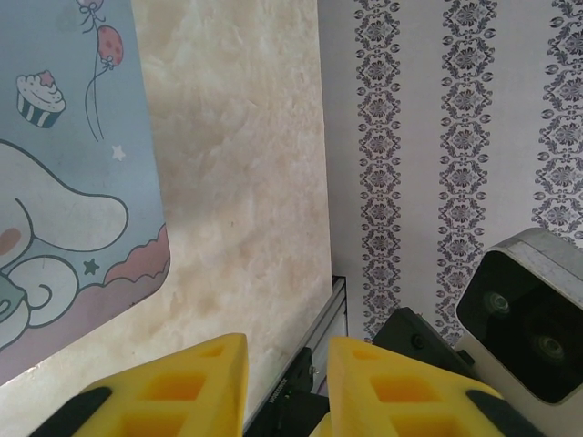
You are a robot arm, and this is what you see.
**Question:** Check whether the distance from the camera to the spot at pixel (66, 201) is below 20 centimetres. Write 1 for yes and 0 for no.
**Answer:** 1

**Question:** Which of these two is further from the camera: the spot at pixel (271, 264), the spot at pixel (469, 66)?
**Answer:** The spot at pixel (469, 66)

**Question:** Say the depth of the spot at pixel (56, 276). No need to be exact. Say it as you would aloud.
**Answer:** Eleven centimetres

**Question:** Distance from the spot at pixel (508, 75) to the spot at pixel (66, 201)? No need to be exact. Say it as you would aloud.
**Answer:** Sixty centimetres

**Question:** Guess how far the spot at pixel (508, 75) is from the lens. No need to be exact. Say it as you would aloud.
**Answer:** Fifty-one centimetres

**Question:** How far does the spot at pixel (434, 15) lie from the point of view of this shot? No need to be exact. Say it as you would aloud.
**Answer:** Fifty-three centimetres

